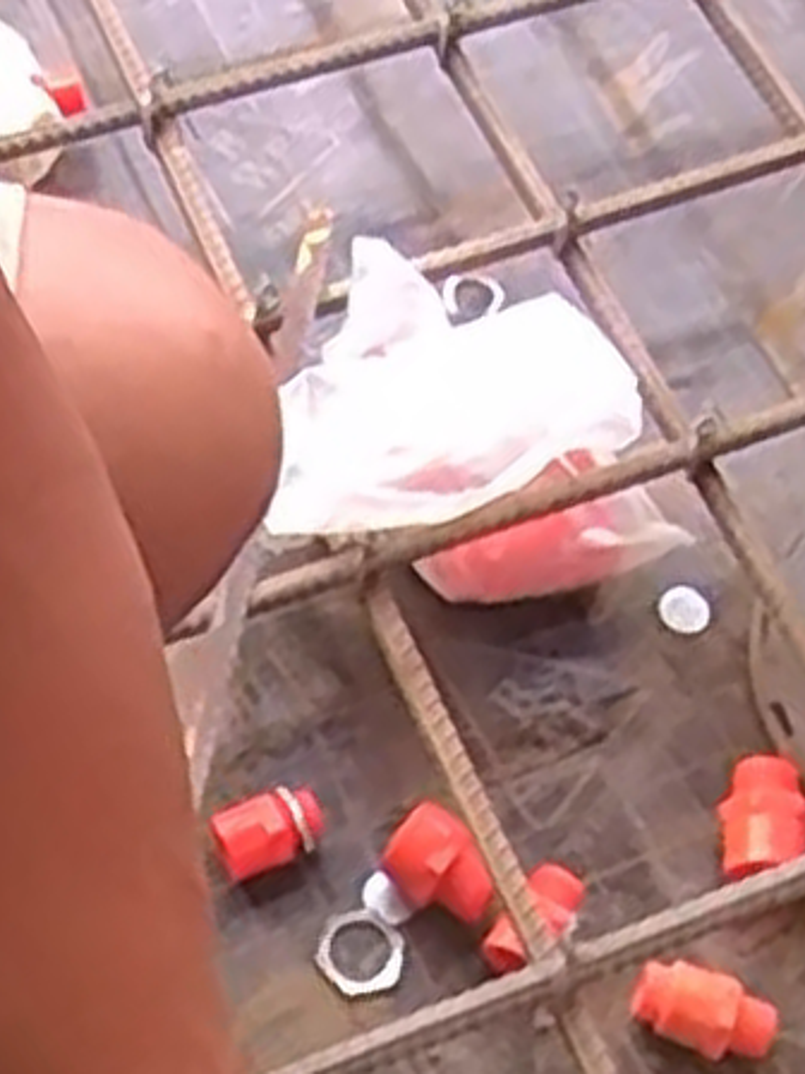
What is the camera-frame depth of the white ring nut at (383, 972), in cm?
67.2
